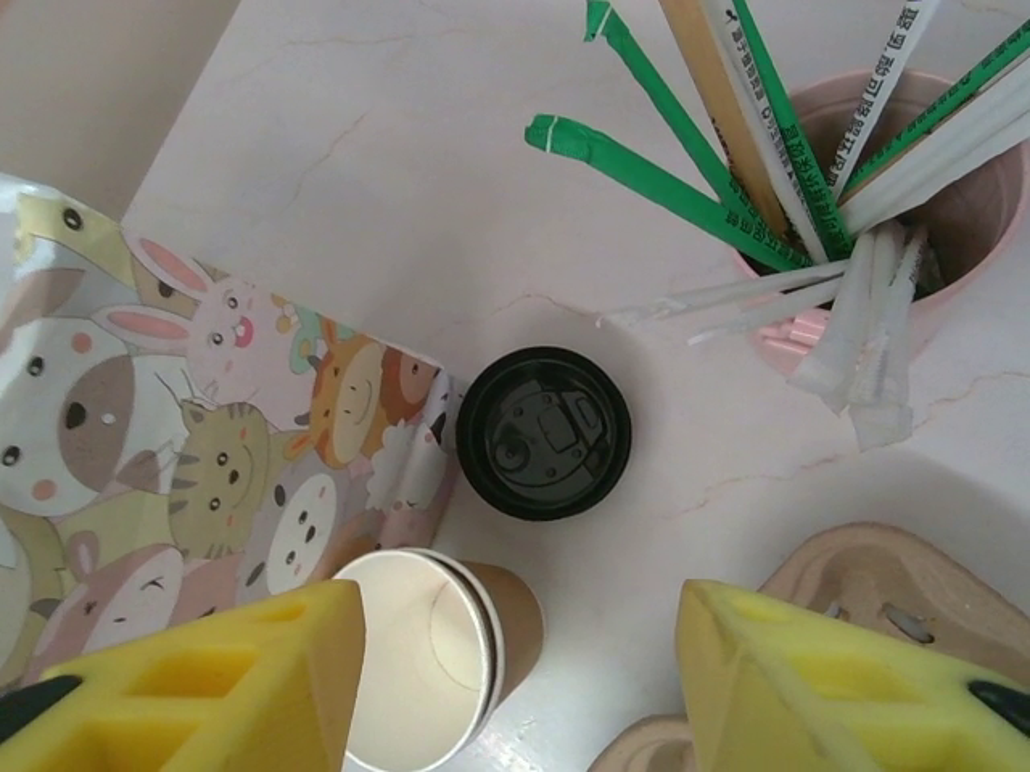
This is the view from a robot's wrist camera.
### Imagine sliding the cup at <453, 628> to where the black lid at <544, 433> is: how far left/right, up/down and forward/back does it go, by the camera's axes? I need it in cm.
5 cm right, then 11 cm up, then 0 cm back

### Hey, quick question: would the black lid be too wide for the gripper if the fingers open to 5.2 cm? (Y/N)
Y

